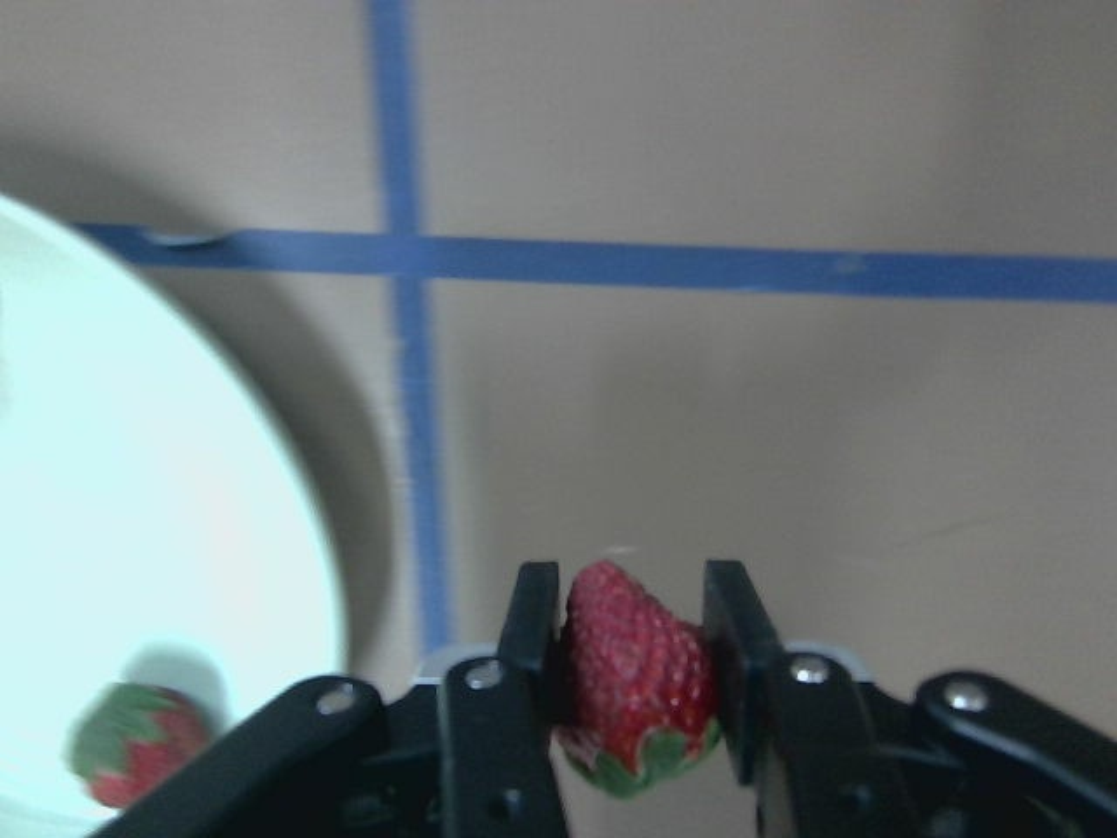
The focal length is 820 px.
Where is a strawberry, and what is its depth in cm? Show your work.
Position in the image: (641, 725)
Endpoints: (633, 794), (645, 590)
Apparent span = sqrt((645 - 633)^2 + (794 - 590)^2) = 204 px
True span: about 3.2 cm
Depth = focal length * true span / apparent span = 820 * 3.2 / 204 = 12.9 cm
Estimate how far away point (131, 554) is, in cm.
22.2
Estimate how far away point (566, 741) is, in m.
0.13
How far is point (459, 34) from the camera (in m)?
0.17
